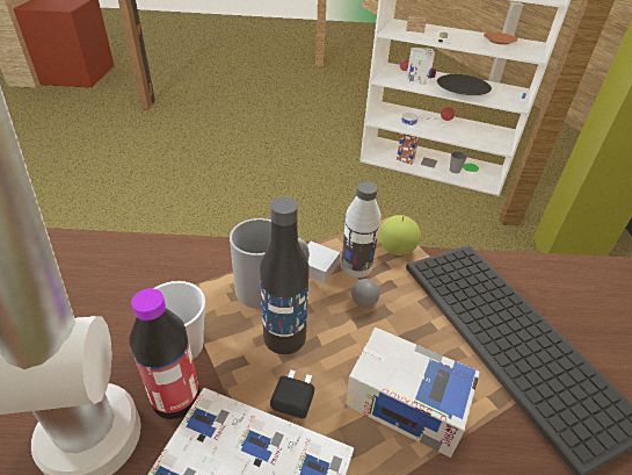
Along the viewing direction, how far away is the plug @ column 292, row 396 in centimeters? Answer: 54.7 cm
Along the viewing direction, how far away is the spot at column 517, row 372 in centimeters? Answer: 59.3 cm
Along the viewing direction, how far away is the ball @ column 365, row 293 in centimeters? Answer: 66.0 cm
Along the viewing direction, how far away is the keyboard @ column 534, row 361 in centimeters? Answer: 60.6 cm
Along the viewing direction, how far away is the bottle @ column 162, row 355 in centimeters? Answer: 46.8 cm
Along the viewing direction, how far away is the spot at column 41, row 467 in centimeters? Answer: 47.1 cm
hey which is further back, the spot at column 106, row 419 or the spot at column 612, row 302 Answer: the spot at column 612, row 302
Would the spot at column 162, row 335 be farther from the viewpoint than the spot at column 427, row 230? Answer yes or no. Answer: no
